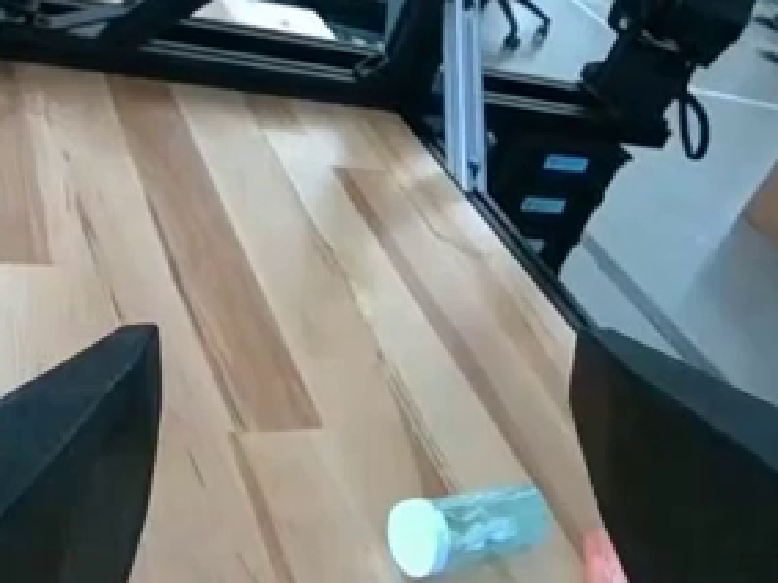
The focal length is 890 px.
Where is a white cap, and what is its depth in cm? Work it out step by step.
Pixel: (416, 521)
Edge pixels: (419, 499), (419, 578)
Size in the image = 578 - 499 = 79 px
Physical size: about 2.8 cm
Distance = focal length * physical size / size in the image = 890 * 2.8 / 79 = 31.5 cm
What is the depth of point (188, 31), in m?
0.645
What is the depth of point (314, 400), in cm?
39.1
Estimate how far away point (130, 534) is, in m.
0.093
